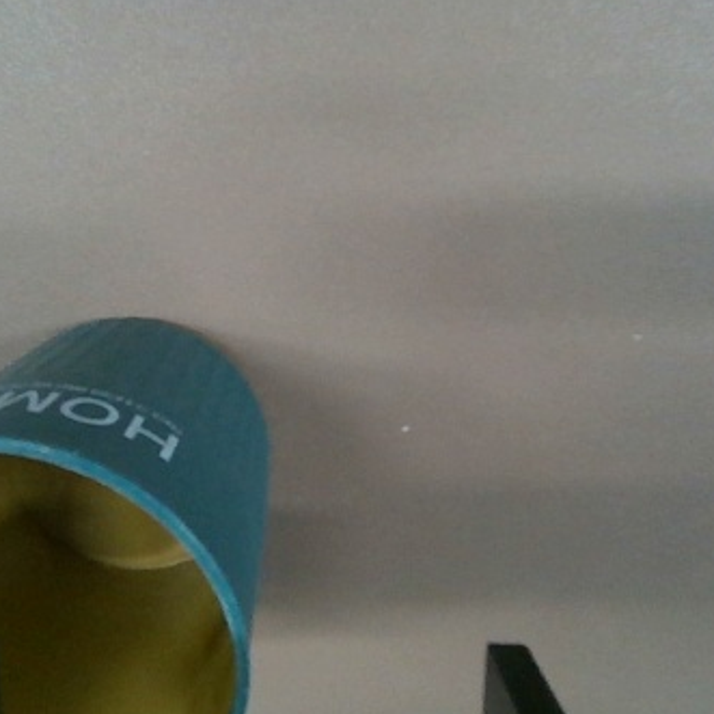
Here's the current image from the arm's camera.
- Looking at this shot, are the fingertips on the right side of the cup @ column 70, row 516?
A. Yes
B. No
- A. Yes
- Hey, if I nudge the gripper 20cm forward, are the fingertips going to end up past the cup @ column 70, row 516?
A. No
B. Yes
- B. Yes
